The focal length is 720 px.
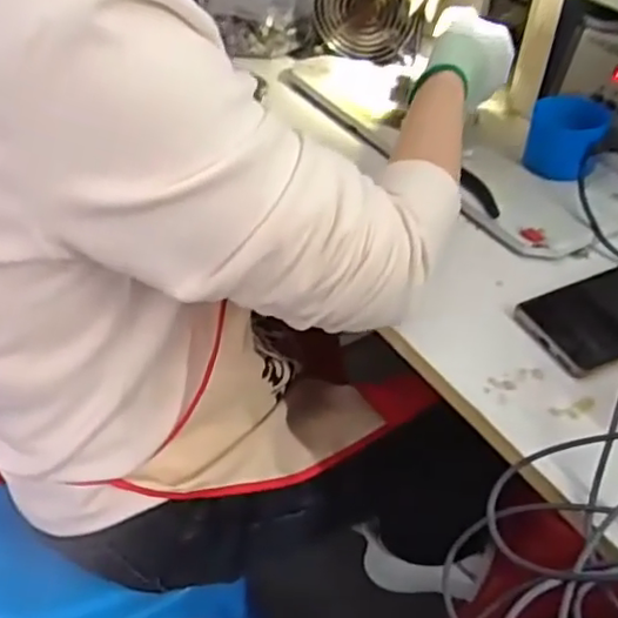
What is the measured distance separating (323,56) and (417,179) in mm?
402

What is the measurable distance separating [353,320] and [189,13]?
7.90 inches

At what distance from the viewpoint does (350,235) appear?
1.393 ft

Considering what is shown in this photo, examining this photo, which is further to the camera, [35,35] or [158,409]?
[158,409]

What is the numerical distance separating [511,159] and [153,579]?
506 mm

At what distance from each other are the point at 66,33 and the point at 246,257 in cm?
14.5

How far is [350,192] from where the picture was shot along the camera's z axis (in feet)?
1.405

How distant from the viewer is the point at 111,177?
36.0 cm

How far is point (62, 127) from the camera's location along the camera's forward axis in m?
0.345

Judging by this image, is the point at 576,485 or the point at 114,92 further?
the point at 576,485

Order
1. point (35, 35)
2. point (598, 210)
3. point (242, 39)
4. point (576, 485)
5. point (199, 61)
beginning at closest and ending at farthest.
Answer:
1. point (35, 35)
2. point (199, 61)
3. point (576, 485)
4. point (598, 210)
5. point (242, 39)

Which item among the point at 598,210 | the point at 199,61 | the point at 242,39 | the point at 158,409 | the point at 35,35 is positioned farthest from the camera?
the point at 242,39

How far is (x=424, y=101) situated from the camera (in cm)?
57.7

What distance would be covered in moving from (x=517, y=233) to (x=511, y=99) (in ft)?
0.746

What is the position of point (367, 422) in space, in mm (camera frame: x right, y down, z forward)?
(55, 107, 675)

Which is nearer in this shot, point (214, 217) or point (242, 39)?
point (214, 217)

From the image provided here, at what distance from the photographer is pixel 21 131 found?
1.126 feet

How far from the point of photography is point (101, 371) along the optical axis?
0.503 metres

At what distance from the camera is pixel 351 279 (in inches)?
17.12

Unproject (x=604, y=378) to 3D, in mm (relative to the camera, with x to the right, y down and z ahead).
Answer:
(198, 47, 483)

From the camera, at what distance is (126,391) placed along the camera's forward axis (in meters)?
0.519

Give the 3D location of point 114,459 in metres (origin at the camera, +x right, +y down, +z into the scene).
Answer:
(-0.151, 0.117, 0.549)

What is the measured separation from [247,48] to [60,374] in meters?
0.506
